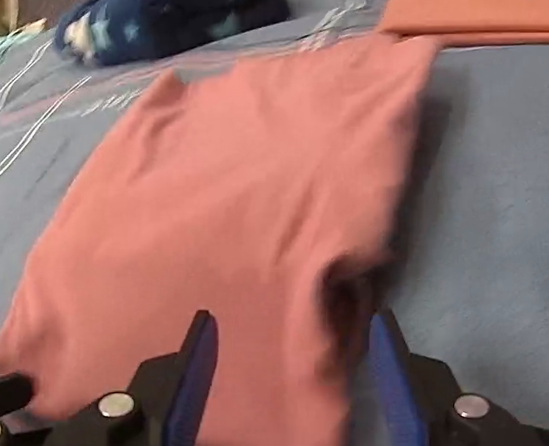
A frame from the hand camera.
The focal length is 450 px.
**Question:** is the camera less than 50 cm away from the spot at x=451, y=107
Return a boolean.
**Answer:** True

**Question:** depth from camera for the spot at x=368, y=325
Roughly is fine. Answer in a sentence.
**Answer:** The camera sees the spot at x=368, y=325 at a depth of 17 cm.

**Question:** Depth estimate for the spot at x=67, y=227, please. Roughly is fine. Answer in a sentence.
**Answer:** Along the camera's viewing axis, the spot at x=67, y=227 is 26 cm out.

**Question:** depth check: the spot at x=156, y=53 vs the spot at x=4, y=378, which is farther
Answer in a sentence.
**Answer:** Between the spot at x=156, y=53 and the spot at x=4, y=378, the more distant from the lens is the spot at x=156, y=53.

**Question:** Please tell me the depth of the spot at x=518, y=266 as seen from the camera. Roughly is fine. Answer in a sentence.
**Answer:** The camera is separated from the spot at x=518, y=266 by 16 cm.

